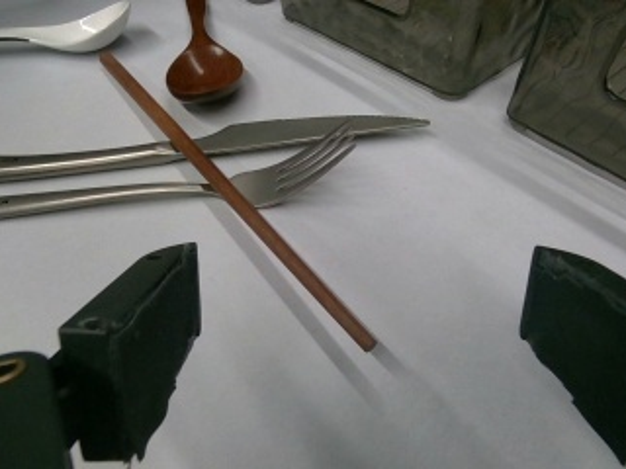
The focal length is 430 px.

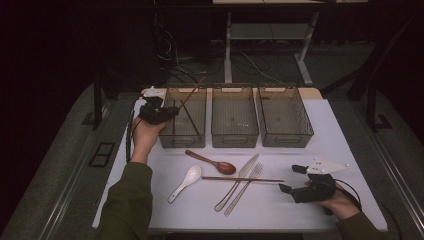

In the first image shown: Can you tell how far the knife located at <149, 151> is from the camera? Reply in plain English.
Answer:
199 millimetres from the camera.
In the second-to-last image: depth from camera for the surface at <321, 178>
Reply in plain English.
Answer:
188 millimetres.
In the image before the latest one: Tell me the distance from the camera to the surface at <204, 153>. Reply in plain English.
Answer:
That's 198 millimetres.
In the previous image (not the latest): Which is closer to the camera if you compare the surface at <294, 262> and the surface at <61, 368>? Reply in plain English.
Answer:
Should be the surface at <61, 368>.
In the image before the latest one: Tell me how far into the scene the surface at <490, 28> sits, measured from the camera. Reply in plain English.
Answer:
It's about 197 millimetres away.
